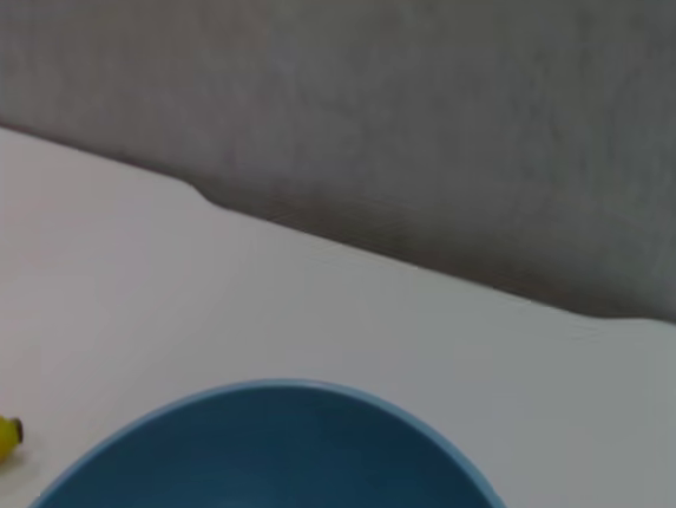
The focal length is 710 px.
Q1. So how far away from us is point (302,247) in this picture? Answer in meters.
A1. I'd estimate 0.578 meters.

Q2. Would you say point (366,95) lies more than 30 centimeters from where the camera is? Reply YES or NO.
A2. YES

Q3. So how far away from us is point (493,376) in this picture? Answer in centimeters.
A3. Looks like 46.0 centimeters.

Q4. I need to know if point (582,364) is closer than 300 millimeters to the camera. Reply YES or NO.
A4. NO

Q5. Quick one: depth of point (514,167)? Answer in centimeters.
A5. 52.0 centimeters.

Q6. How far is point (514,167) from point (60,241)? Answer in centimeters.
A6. ~34.5 centimeters

